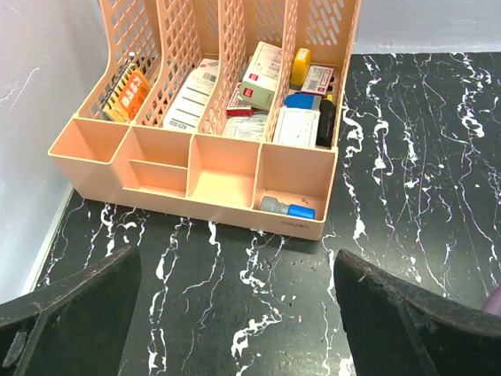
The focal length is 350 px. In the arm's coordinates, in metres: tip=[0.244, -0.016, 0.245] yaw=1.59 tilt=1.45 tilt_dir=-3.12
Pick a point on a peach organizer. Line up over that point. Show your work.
Peach organizer: at (204, 175)
Spot straight below the gripper: (252, 359)
Gap right in the picture: about -0.056 m
Gap up in the picture: about 0.216 m
Picture right, in the arm's axes = (cos(yaw), sin(yaw)) = (cos(1.59), sin(1.59)) = (-0.019, 1.000)
Picture up, in the arm's axes = (-sin(yaw), cos(yaw)) = (-1.000, -0.019)
Move = gap right * picture right + gap up * picture up = -0.056 * (-0.019, 1.000) + 0.216 * (-1.000, -0.019) = (-0.215, -0.060) m
New position = tip + move = (0.244, -0.016) + (-0.215, -0.060) = (0.029, -0.076) m
Distance to move = sqrt((-0.215)^2 + (-0.060)^2) = 0.223 m
Lined up before the move (within 0.02 m)? 0.223 >= 0.02, so no
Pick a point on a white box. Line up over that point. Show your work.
White box: at (296, 126)
Spot straight below the gripper: (252, 359)
Gap right in the picture: about 0.065 m
Gap up in the picture: about 0.282 m
Picture right, in the arm's axes = (cos(yaw), sin(yaw)) = (cos(1.59), sin(1.59)) = (-0.019, 1.000)
Picture up, in the arm's axes = (-sin(yaw), cos(yaw)) = (-1.000, -0.019)
Move = gap right * picture right + gap up * picture up = 0.065 * (-0.019, 1.000) + 0.282 * (-1.000, -0.019) = (-0.283, 0.060) m
New position = tip + move = (0.244, -0.016) + (-0.283, 0.060) = (-0.039, 0.044) m
Distance to move = sqrt((-0.283)^2 + 0.060^2) = 0.289 m
Lined up before the move (within 0.02 m)? 0.289 >= 0.02, so no
